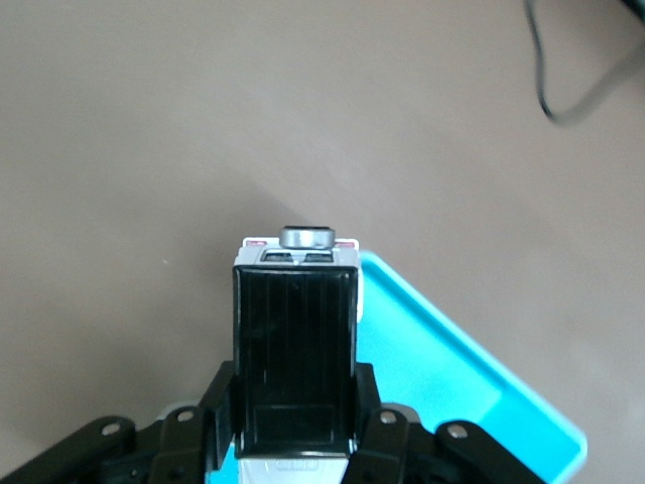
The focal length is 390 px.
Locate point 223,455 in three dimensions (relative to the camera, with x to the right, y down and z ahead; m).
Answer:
(-0.034, 0.070, 0.129)

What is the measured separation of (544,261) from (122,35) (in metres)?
0.45

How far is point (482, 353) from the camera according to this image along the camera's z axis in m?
0.31

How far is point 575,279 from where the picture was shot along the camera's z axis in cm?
38.9

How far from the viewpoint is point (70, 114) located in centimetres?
34.6

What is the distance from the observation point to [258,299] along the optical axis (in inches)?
5.28

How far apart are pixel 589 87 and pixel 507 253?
17.6 centimetres

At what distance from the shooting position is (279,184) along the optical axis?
1.192 feet

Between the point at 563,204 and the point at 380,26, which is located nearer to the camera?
the point at 380,26

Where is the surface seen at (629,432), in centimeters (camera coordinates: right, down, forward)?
(32.2, 19.9, 41.0)

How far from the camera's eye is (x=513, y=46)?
1.186 ft

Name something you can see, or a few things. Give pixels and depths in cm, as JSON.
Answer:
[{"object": "white jeep toy", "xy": [295, 348], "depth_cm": 13.6}]

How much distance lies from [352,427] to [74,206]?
0.34m

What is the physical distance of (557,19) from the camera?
361mm

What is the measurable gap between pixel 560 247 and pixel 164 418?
1.289ft

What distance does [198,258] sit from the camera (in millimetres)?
366

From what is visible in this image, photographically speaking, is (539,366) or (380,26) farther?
(539,366)
